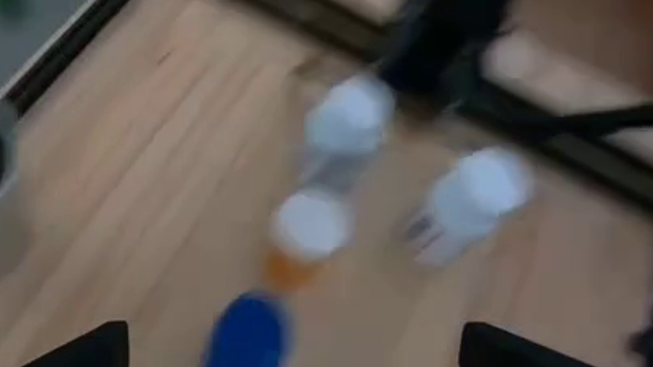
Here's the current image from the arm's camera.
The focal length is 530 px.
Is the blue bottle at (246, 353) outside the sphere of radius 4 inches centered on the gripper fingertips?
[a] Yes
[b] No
a
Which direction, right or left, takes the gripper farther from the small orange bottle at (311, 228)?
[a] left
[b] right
a
